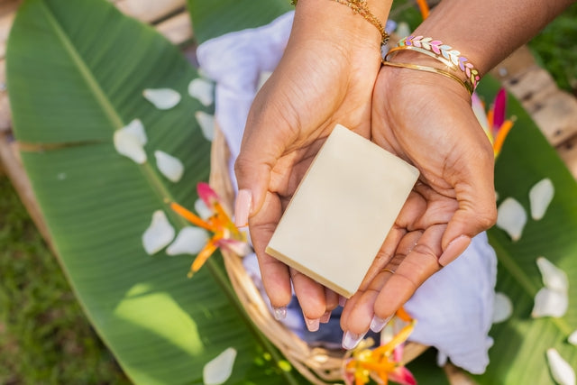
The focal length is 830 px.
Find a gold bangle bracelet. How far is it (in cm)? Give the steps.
Position in the image: (432, 71)
Edges: (382, 60), (471, 87)
Span in pixels = √((471 − 382)² + (87 − 60)²) = 93 px
Real span ≈ 6.3 cm
Depth = focal length × real span / span in pixels = 830 × 6.3 / 93 = 56.2 cm
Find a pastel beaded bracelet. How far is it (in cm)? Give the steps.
Position in the image: (440, 56)
Edges: (400, 40), (480, 76)
Span in pixels = √((480 − 400)² + (76 − 40)²) = 88 px
Real span ≈ 5.9 cm
Depth = focal length × real span / span in pixels = 830 × 5.9 / 88 = 55.6 cm
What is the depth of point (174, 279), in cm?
63.7
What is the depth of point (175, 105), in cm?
66.8
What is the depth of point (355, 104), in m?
0.577
